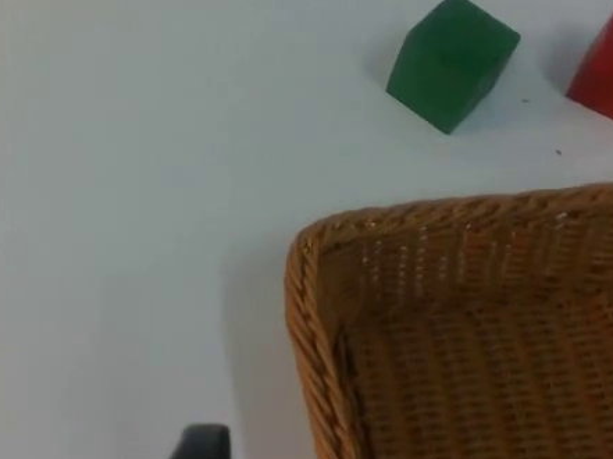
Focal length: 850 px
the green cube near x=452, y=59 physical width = 60 millimetres
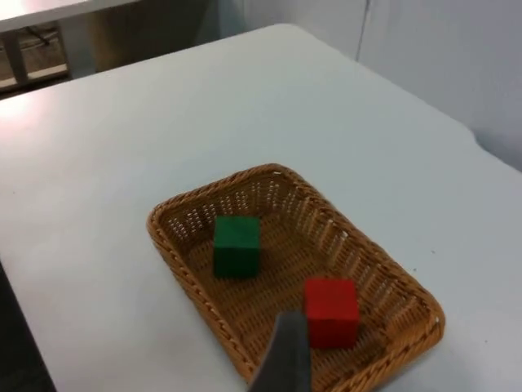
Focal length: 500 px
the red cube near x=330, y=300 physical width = 49 millimetres
